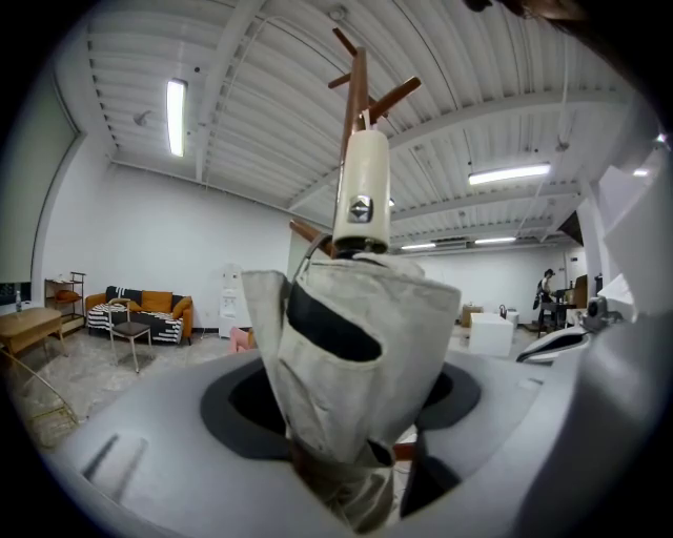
Input: Length of the straight line joining the spot at pixel (466,298) and the spot at pixel (298,211)? Give it in m. Tell me briefly.
Output: The distance is about 5.29m.
Input: Find the real distance, not the image one, between the spot at pixel (459,256) and the spot at pixel (227,269). Give it in m. Tell me briefly.
Output: About 5.96m apart.
Input: Are the camera and the spot at pixel (264,179) separated by more than 2m?
Output: yes
Input: What's the distance to the spot at pixel (230,242) from the camera position? Give it in m. Tell me briefly.
Output: Close to 2.55m.
Input: the depth at the spot at pixel (298,211)? Give it in m. Tell me briefly.
Output: It's roughly 3.44m from the lens.
Input: For my depth test, please say which of the spot at pixel (227,269) and the spot at pixel (466,298) is the farther object. Tell me briefly.
Output: The farther one is the spot at pixel (466,298).
